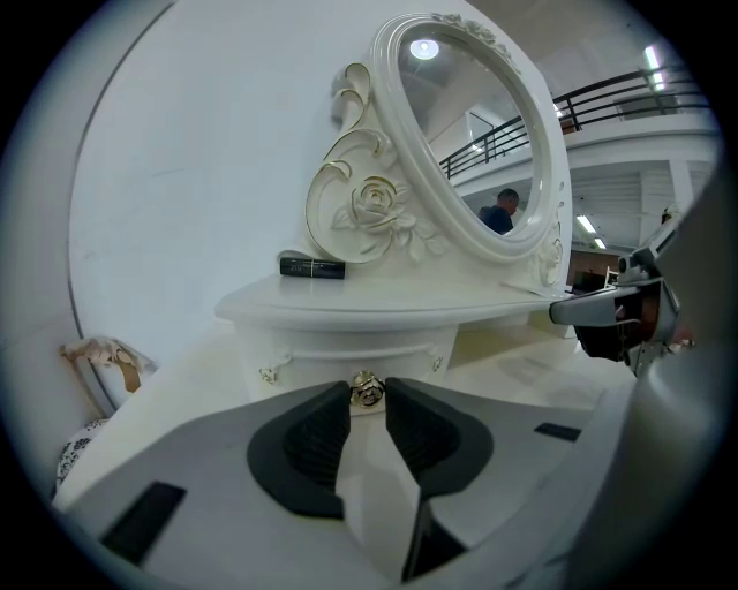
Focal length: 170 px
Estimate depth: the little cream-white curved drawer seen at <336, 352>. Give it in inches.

around 4.3 inches

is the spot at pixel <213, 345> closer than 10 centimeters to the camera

no

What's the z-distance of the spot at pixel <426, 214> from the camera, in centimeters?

around 23.0 centimeters

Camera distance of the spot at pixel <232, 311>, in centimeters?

around 8.5 centimeters

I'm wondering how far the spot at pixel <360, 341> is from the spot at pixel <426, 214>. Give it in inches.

around 8.1 inches

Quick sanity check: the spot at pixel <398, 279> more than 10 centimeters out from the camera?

yes

